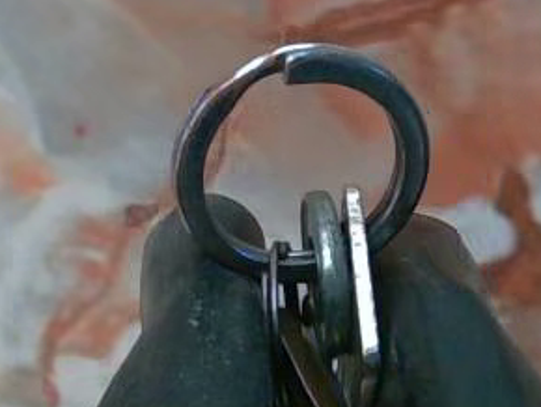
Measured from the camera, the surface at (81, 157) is 24 cm away.
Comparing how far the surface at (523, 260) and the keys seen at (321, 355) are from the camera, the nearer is the keys seen at (321, 355).
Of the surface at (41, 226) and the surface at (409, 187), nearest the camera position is the surface at (409, 187).
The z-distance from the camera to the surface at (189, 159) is 8 cm.
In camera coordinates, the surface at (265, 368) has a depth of 7 cm.
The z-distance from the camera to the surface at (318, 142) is 21 cm.
